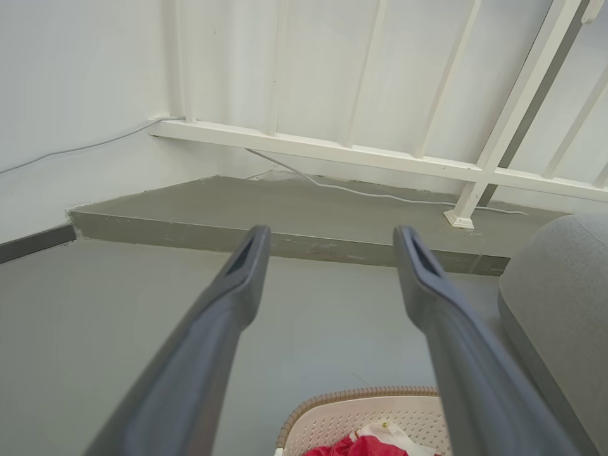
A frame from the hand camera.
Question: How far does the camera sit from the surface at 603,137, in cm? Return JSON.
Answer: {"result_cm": 80.2}

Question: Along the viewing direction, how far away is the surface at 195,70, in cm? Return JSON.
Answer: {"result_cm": 70.7}

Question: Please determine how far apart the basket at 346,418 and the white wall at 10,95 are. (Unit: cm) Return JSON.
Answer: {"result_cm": 74.3}

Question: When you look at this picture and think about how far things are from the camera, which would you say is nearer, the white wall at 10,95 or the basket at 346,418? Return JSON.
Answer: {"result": "basket"}

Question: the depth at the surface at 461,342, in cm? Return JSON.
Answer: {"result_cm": 6.6}

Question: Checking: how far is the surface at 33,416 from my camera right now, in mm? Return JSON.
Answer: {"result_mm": 444}

